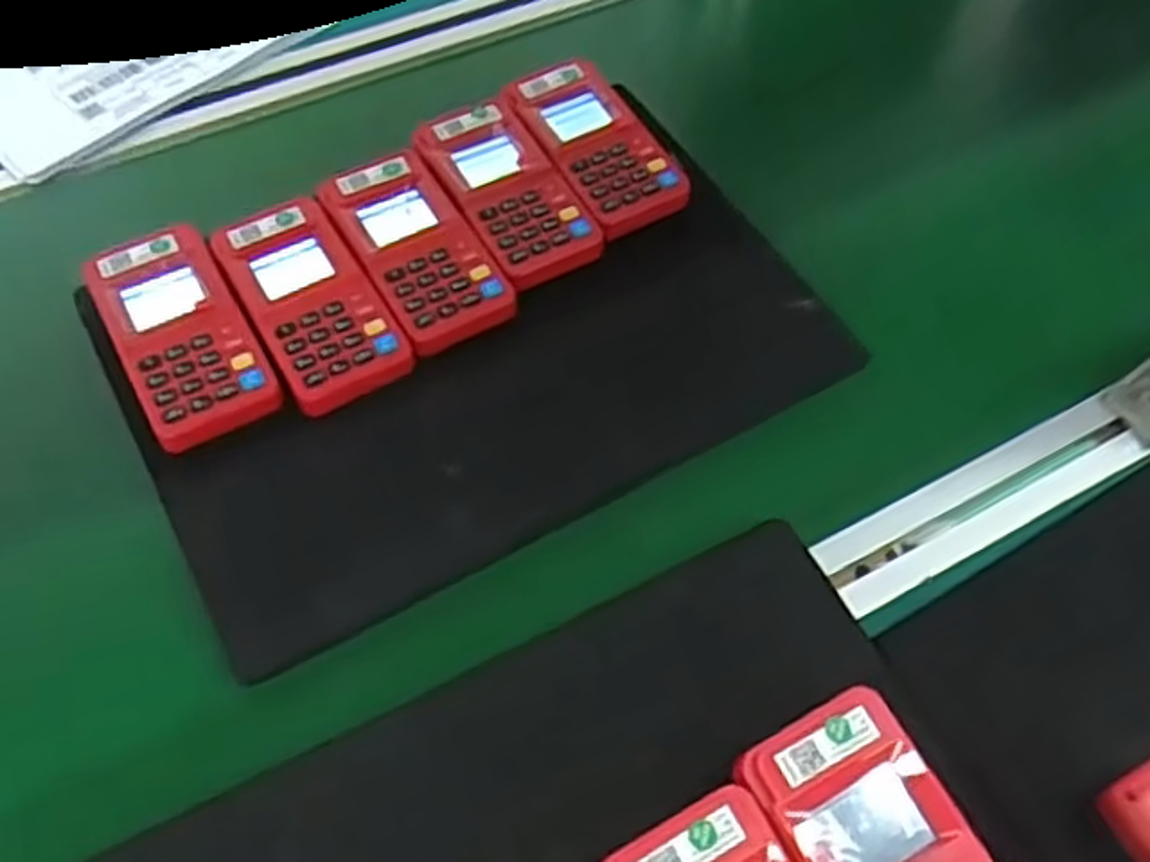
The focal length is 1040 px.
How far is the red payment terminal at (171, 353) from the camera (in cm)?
51.6
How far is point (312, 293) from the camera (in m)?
0.52
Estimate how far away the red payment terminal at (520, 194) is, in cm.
57.3
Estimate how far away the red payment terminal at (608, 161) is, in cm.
60.2
